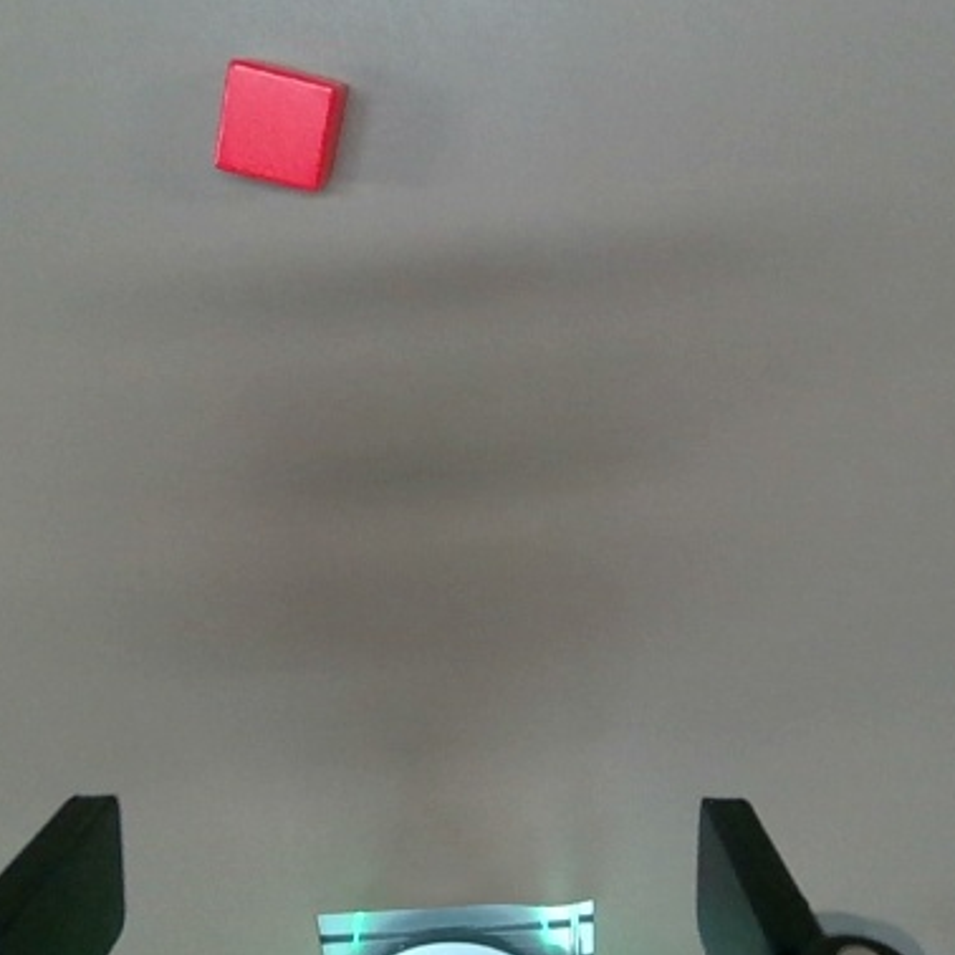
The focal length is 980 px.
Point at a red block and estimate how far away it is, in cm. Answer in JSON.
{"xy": [279, 112], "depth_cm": 44.3}
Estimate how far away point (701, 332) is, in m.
0.534
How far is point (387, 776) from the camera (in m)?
0.645
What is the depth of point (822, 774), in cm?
65.1
